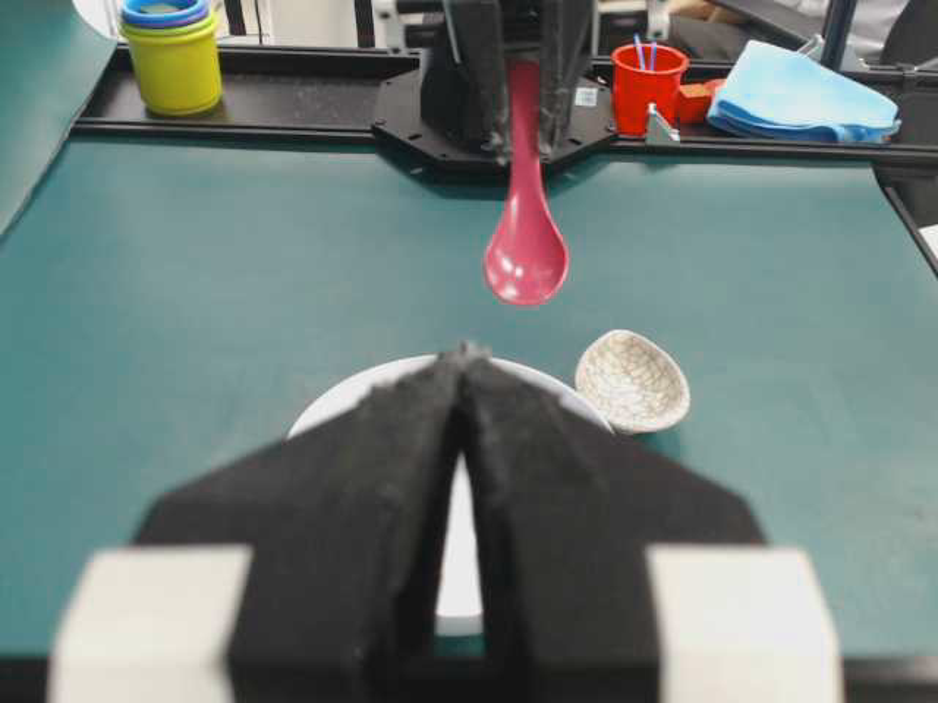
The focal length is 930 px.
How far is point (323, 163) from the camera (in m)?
0.76
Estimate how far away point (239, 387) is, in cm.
53.8
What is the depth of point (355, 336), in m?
0.58
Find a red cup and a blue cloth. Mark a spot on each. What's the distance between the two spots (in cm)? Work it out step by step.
Red cup: pixel (648, 84), depth ≈ 79.4 cm
Blue cloth: pixel (803, 93), depth ≈ 85.2 cm
Gap across the image ≈ 15.5 cm
Depth gap = 85.2 − 79.4 = 5.8 cm
Distance = √(gap across the image² + depth gap²) = √(15.5² + 5.8²) = 16.5 cm
